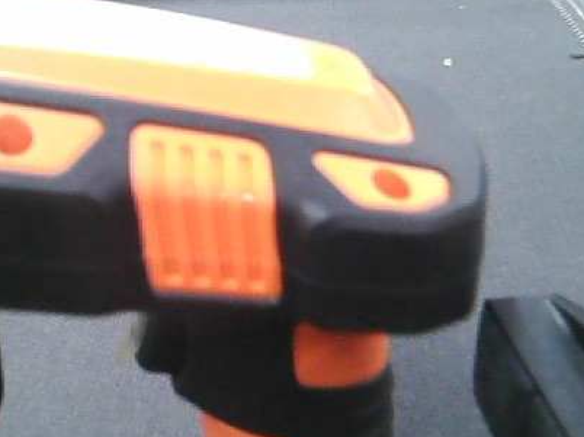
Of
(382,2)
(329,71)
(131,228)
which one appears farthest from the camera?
(382,2)

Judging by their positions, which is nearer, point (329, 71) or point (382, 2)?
point (329, 71)

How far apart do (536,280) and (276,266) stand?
0.273 m

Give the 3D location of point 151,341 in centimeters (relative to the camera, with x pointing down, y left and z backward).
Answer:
(1.9, 2.2, -11.2)

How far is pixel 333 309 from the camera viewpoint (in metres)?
0.086

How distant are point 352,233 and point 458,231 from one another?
0.015 m

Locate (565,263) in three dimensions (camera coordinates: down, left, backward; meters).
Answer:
(0.020, -0.123, -0.343)

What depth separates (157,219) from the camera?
3.15 inches

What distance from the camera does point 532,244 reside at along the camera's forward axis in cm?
35.5

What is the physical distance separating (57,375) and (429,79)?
33.2cm

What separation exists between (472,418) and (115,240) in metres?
0.225

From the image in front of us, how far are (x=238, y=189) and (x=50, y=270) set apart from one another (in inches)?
0.94

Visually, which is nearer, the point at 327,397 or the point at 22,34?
the point at 22,34

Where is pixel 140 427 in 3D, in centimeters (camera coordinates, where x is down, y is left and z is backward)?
(7.8, 5.7, -27.4)

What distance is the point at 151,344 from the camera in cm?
11.3

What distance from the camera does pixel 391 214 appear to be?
8.5cm

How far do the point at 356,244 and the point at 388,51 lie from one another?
0.499m

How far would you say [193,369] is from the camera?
0.371ft

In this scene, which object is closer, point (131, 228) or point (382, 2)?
point (131, 228)

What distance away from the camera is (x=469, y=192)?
9.1 centimetres

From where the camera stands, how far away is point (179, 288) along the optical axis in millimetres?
85

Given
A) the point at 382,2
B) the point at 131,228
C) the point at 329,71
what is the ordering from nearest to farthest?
the point at 131,228 → the point at 329,71 → the point at 382,2

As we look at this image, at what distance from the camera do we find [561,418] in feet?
0.316
